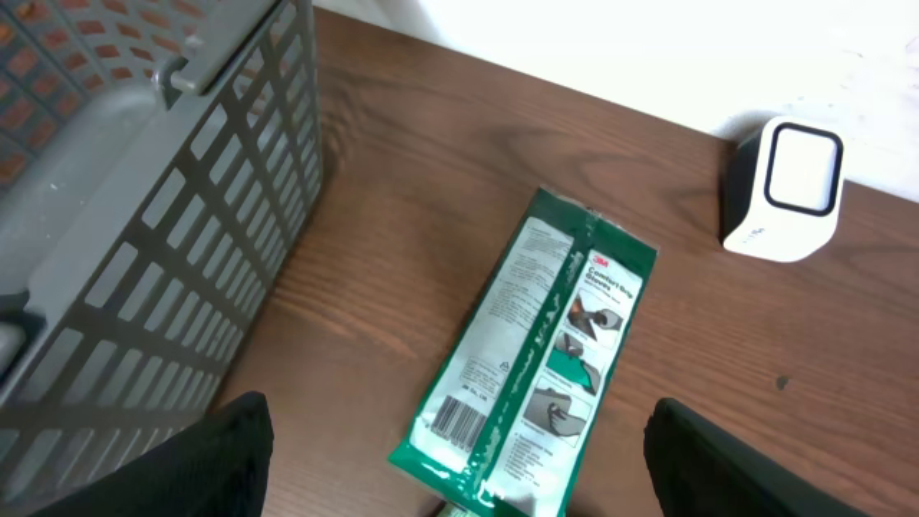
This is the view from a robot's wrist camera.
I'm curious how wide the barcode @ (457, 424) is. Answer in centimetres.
Approximately 3.5 centimetres.
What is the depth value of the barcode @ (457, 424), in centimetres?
Approximately 36.6 centimetres.
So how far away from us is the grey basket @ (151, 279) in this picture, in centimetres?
Approximately 20.9 centimetres.
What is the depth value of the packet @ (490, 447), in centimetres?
Approximately 36.3 centimetres.
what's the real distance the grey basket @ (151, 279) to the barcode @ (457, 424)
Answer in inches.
Approximately 9.5 inches.
